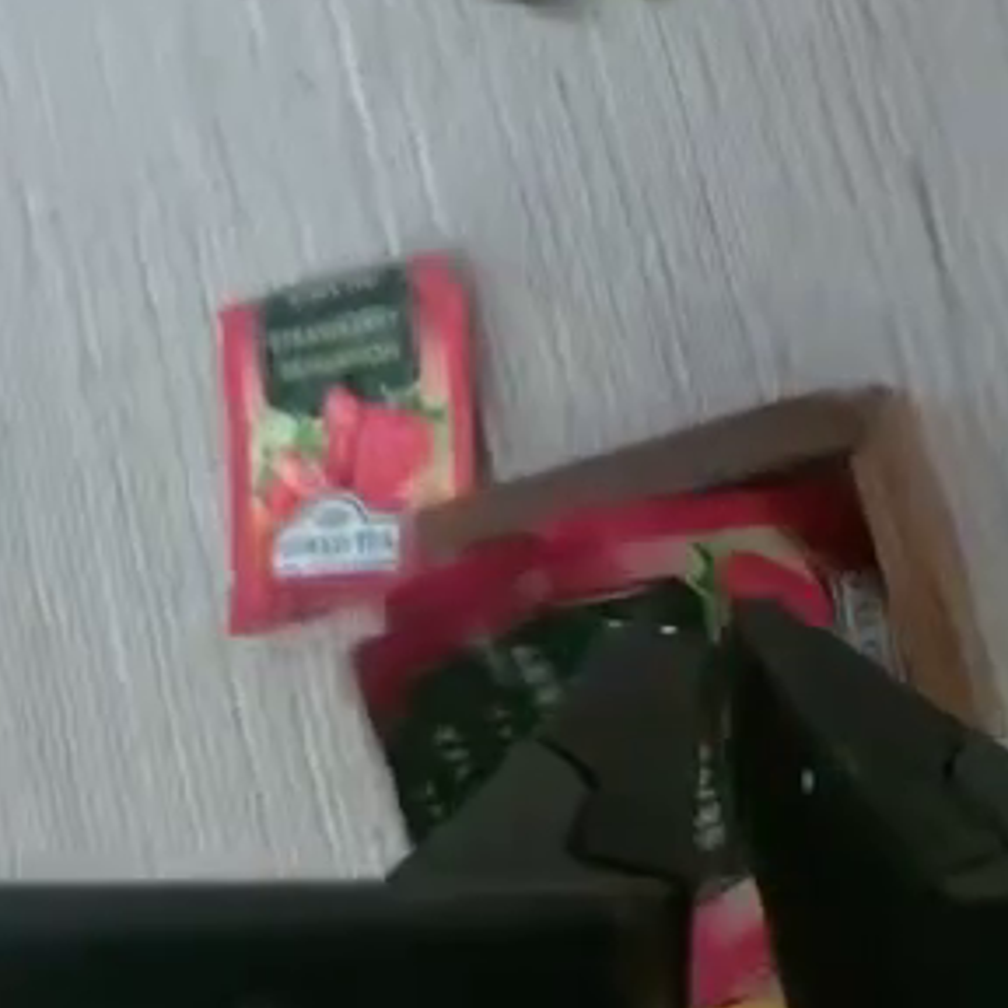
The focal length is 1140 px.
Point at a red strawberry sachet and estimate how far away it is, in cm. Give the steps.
Pixel: (351, 428)
Edge pixels: (343, 274), (356, 599)
Apparent size = sqrt((356 - 343)**2 + (599 - 274)**2) = 325 px
Real size ~ 7.1 cm
Depth = focal length * real size / apparent size = 1140 * 7.1 / 325 = 24.9 cm
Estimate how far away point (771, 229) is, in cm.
21.6
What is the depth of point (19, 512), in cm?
28.3
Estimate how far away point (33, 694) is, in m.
0.280
